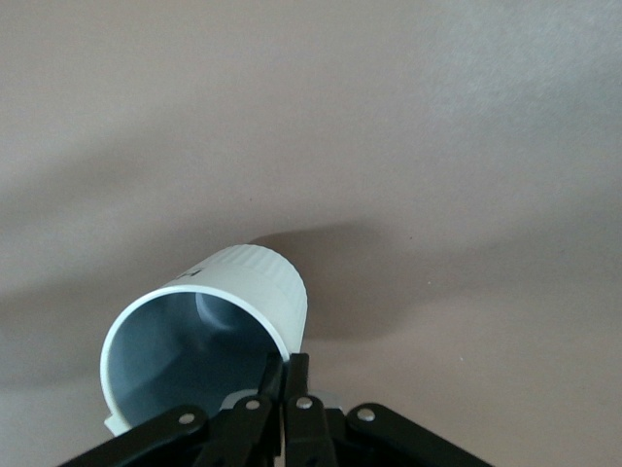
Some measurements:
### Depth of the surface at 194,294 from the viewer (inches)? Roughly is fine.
About 9 in.

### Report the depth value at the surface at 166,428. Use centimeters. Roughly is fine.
About 10 cm.

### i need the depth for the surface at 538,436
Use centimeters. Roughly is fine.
About 26 cm.

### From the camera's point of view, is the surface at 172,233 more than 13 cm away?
Yes.

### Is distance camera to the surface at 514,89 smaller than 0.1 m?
No.

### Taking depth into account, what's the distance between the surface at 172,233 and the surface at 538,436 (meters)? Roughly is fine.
About 0.29 m.

